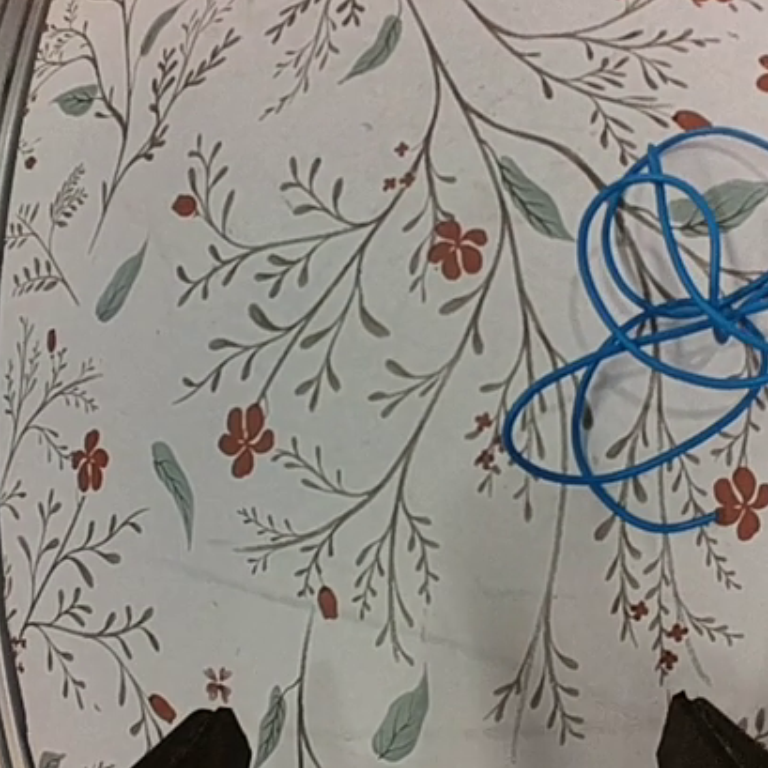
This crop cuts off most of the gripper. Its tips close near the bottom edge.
Would a move to the left bring the gripper in line with the small blue coil at pixel (723, 314)? No.
wrist camera vertical offset from the tool axis to the small blue coil at pixel (723, 314) 5.1 centimeters up.
How far ahead along the tool axis is the small blue coil at pixel (723, 314) from the TCP? 6.5 centimeters.
